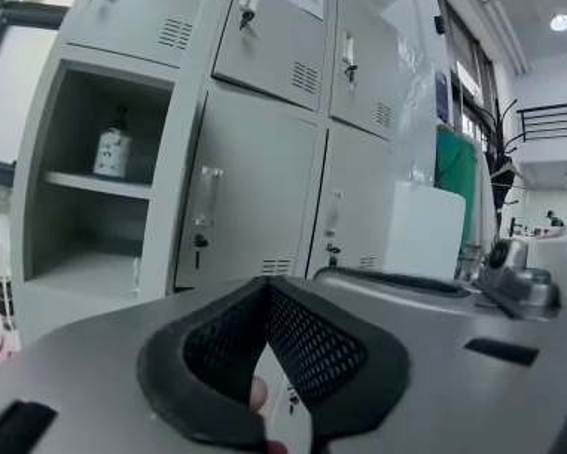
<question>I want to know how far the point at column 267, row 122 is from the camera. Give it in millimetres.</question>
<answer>About 422mm.</answer>
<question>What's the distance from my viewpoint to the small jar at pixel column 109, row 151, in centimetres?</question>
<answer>About 38.0cm from the camera.</answer>
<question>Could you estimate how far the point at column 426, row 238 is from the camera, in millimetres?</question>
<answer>I'd say 708mm.</answer>
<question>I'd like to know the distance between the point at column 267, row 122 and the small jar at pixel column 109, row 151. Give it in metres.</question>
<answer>~0.350m</answer>
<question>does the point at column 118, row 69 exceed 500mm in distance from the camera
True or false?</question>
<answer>False</answer>
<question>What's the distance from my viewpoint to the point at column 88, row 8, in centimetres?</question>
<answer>Estimated at 19.7cm.</answer>
